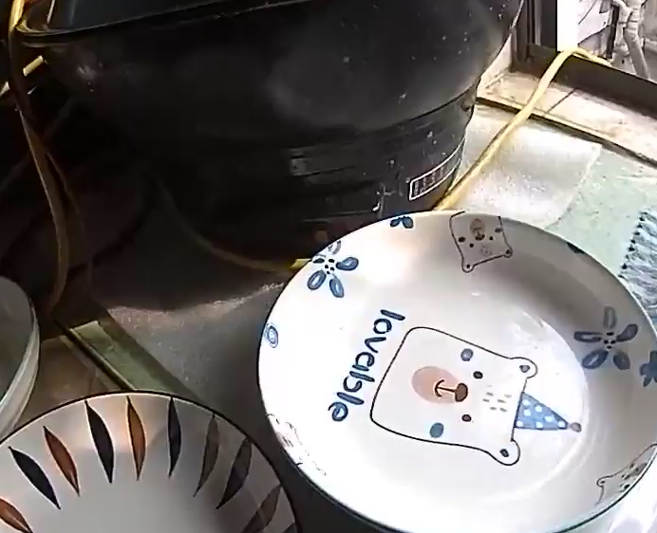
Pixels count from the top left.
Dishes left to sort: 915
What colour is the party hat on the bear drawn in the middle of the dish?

The hat is blue with white dots.

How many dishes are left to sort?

915 dishes

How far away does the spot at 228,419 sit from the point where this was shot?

Looks like 10.3in.

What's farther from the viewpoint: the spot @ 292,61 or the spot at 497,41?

I think the spot at 497,41.

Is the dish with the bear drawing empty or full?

Empty.

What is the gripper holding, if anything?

Nothing; no gripper is in view.

